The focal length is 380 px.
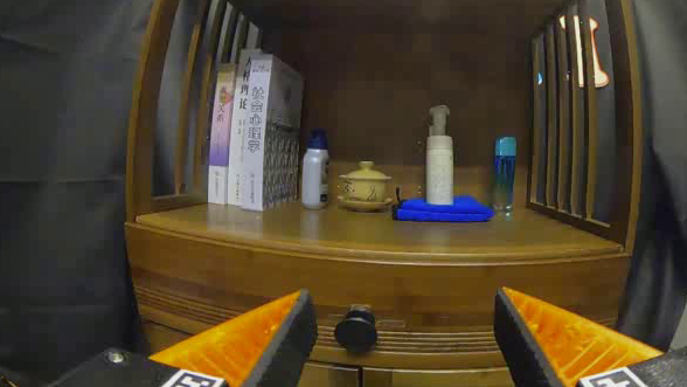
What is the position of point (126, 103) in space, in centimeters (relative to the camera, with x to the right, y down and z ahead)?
(-62.4, -25.5, 93.0)

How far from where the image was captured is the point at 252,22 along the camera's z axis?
634mm

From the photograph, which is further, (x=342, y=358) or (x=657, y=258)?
(x=657, y=258)

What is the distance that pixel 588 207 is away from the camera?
407mm

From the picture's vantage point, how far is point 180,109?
475mm

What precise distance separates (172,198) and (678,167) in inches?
50.85

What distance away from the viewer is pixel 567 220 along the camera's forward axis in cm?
46.3

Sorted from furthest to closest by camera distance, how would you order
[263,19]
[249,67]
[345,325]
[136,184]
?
[263,19], [249,67], [136,184], [345,325]

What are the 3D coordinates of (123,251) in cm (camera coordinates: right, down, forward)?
(-61.7, 21.0, 93.2)

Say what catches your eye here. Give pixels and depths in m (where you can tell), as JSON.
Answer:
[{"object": "blue bottle", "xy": [505, 175], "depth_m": 0.577}, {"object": "small white bottle", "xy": [314, 171], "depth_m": 0.578}, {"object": "brown wooden cabinet", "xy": [379, 165]}, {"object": "white pump bottle", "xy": [438, 156], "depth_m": 0.590}, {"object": "drawer", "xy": [376, 282], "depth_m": 0.348}, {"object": "round black knob", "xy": [355, 331], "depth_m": 0.321}]

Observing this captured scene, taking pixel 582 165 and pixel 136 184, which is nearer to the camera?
pixel 136 184

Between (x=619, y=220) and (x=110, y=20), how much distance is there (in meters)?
1.238

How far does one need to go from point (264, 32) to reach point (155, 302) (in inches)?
23.37

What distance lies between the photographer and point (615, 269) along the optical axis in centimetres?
31.4

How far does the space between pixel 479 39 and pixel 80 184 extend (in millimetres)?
1019

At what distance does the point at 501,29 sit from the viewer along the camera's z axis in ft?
1.900

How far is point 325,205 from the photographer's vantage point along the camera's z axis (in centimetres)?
59.6

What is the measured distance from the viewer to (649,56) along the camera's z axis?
91.3 centimetres
